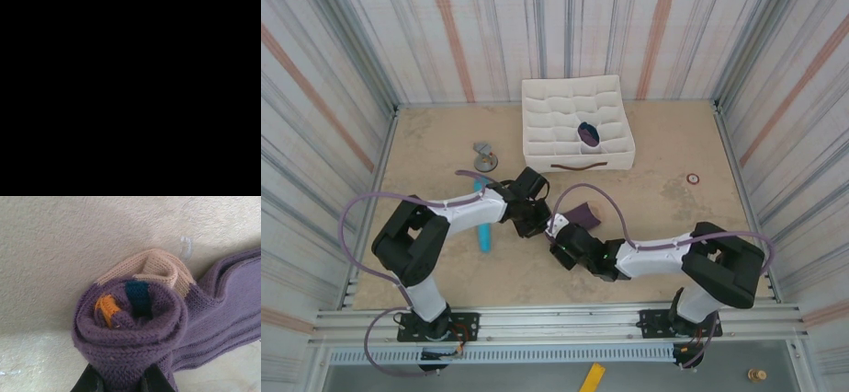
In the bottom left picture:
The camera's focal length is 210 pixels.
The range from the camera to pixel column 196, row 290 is 9.8 centimeters.
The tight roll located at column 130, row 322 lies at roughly 7.8 centimeters from the camera.
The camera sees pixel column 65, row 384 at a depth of 11.8 centimeters.
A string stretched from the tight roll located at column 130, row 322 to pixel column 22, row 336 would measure 4.9 centimeters.
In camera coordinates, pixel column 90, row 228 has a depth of 8.0 centimeters.
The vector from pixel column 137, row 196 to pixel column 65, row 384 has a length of 10.5 centimeters.
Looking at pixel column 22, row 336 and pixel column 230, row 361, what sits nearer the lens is pixel column 22, row 336.
